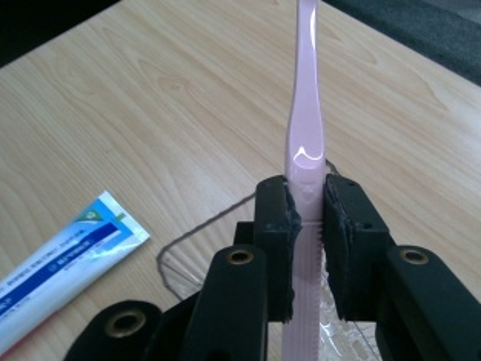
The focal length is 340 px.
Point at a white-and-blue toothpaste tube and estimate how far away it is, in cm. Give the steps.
Position in the image: (103, 234)
Endpoints: (20, 265), (58, 310)
Apparent span = √((58 − 20)² + (310 − 265)²) = 59 px
Actual span ≈ 4.1 cm
Depth = focal length × actual span ÷ apparent span = 340 × 4.1 ÷ 59 = 23.6 cm
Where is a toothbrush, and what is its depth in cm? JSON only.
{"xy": [305, 145], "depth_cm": 9.4}
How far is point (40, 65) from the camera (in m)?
0.360
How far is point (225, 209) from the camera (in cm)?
27.1
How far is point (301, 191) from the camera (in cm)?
9.6
